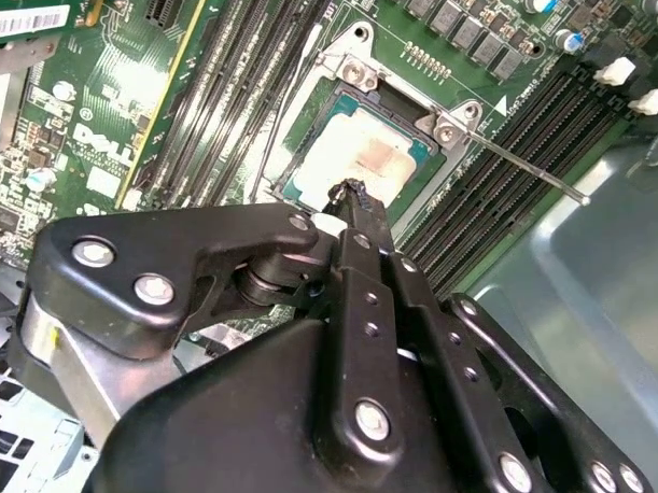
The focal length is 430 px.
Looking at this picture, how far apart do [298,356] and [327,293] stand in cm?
2.8

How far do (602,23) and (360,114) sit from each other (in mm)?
99

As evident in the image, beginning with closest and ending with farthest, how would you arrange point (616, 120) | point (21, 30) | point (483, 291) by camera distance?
1. point (21, 30)
2. point (616, 120)
3. point (483, 291)

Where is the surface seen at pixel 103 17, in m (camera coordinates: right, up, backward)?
(-0.087, 0.089, -0.162)

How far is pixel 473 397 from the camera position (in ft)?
0.264

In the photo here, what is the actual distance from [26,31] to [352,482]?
0.478ft

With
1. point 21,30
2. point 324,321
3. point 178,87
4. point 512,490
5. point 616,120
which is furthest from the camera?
point 616,120

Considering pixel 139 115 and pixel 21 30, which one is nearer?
pixel 21 30

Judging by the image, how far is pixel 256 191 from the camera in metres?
0.197

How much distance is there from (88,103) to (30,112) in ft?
0.088

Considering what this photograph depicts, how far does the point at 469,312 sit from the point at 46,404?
0.820ft

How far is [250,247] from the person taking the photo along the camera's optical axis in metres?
0.101

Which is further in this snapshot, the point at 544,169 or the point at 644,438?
the point at 544,169

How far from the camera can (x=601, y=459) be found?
8.9cm

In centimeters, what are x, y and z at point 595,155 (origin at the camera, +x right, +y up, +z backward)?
(11.9, 4.1, -19.0)

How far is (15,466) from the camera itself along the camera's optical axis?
21.6cm

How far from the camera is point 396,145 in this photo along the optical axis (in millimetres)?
182

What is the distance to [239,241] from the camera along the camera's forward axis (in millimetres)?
98

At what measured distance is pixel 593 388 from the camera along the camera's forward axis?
0.149m

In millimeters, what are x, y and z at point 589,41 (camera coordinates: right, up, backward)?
(102, 81, -166)

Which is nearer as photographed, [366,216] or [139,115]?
[366,216]

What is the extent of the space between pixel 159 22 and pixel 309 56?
0.057 meters

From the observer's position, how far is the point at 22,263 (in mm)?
224
